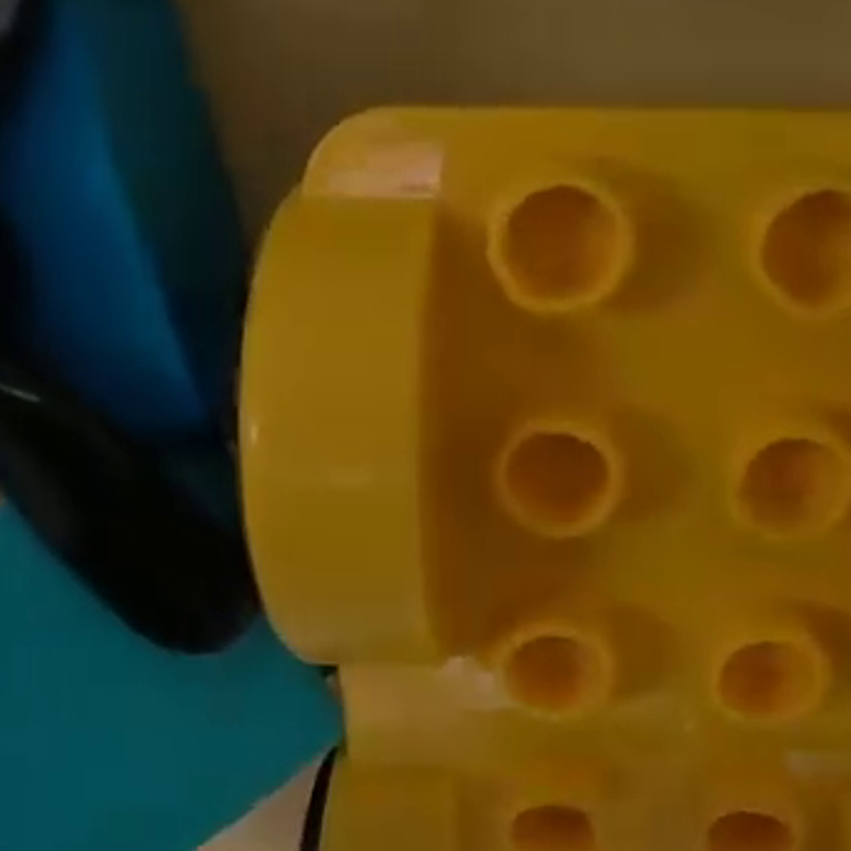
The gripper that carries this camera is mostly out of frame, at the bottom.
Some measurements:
side shift to align with the teal block at 86,724: Left 4 centimetres
EE-frame delta to the blue block at 86,188: Left 3 centimetres, up 6 centimetres, back 0 centimetres
the black propeller at 71,490 distance (gripper tips): 5 centimetres
